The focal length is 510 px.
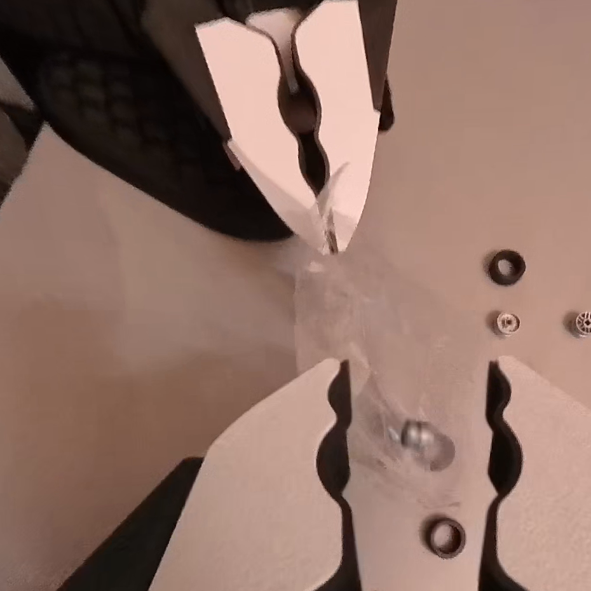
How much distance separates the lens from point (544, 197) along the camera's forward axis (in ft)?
1.057

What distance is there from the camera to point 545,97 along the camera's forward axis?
0.350 m

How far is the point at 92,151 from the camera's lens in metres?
0.354

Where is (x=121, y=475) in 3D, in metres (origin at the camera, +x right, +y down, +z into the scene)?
(-0.088, 0.098, 0.287)

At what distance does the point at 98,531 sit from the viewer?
27.7cm

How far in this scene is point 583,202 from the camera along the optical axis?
317mm

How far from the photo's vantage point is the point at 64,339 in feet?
1.054

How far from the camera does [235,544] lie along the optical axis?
75 millimetres

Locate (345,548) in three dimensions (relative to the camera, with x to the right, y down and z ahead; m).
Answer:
(0.007, 0.037, 0.070)

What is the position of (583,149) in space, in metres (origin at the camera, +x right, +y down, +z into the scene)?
(0.193, -0.098, 0.332)

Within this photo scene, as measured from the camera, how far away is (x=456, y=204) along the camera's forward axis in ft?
1.073

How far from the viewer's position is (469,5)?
1.260ft
